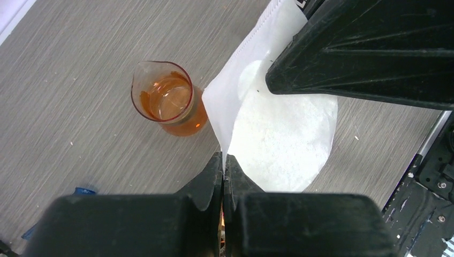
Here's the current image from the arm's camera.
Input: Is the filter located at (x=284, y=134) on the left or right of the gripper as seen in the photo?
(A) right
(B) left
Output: A
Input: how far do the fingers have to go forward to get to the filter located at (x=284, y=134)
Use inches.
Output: 0.4 inches
